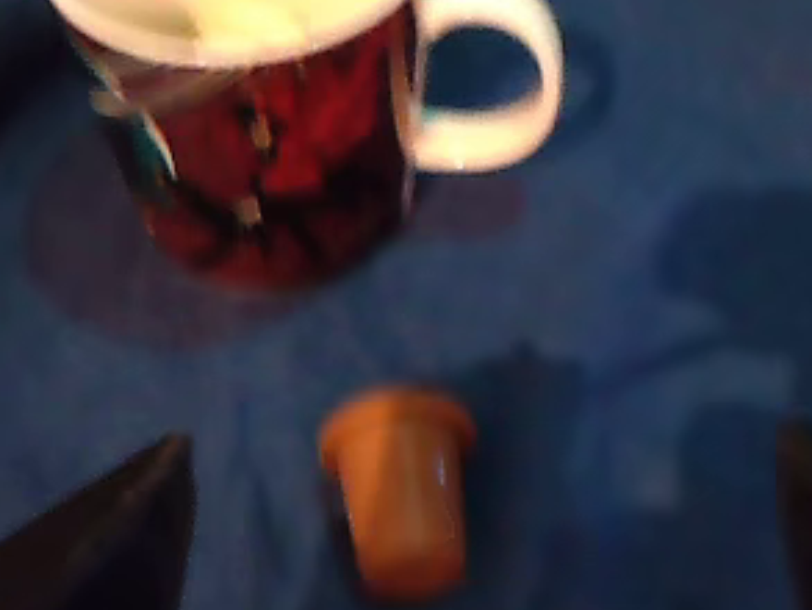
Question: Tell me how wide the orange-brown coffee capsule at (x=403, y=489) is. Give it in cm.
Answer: 2.6 centimetres

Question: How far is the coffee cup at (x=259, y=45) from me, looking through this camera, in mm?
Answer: 230 millimetres

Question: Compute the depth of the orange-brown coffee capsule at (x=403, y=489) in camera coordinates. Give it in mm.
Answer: 228 millimetres

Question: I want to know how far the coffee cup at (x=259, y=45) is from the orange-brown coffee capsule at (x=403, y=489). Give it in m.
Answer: 0.086 metres

